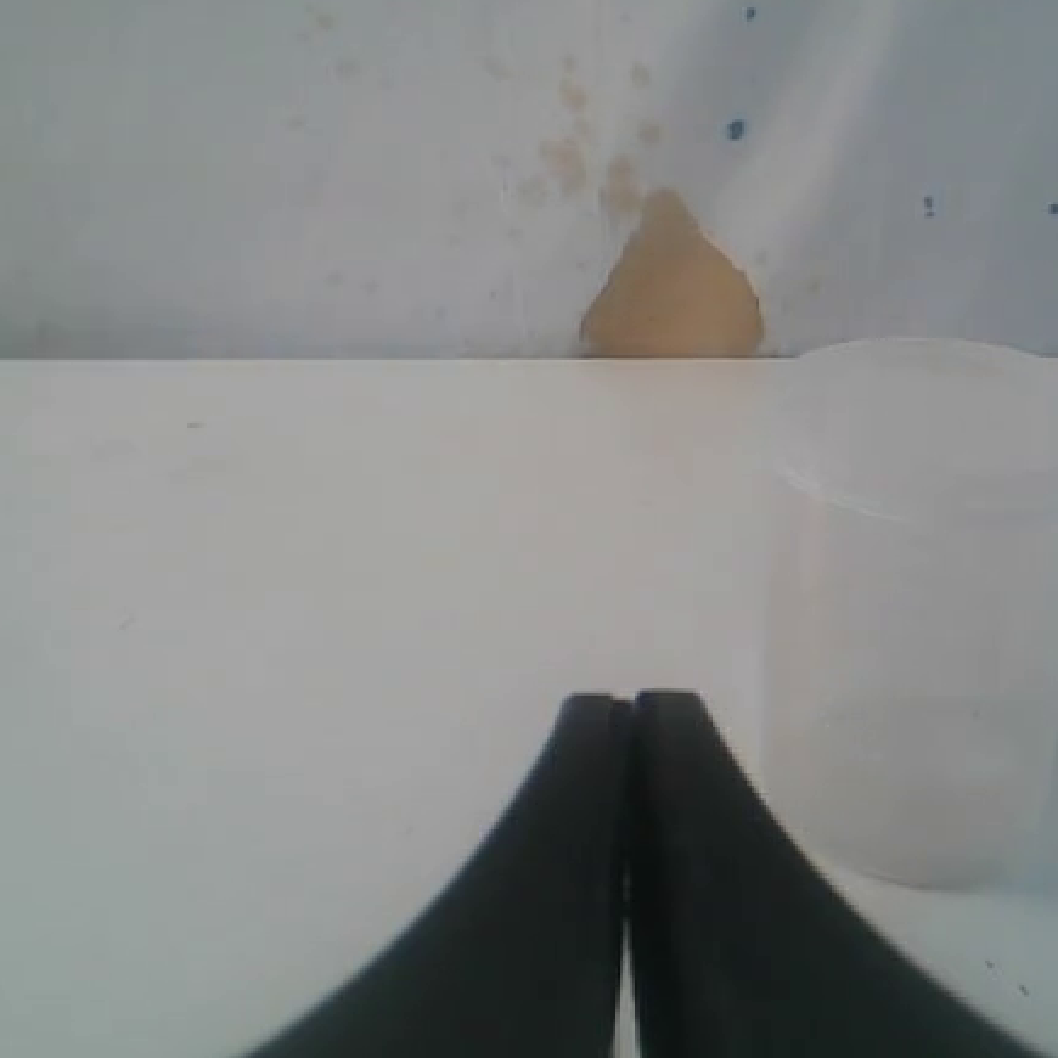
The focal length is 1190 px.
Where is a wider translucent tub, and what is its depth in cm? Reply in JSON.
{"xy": [930, 618], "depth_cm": 27.9}
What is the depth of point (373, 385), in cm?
60.7
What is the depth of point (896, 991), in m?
0.069
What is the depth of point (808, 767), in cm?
31.8
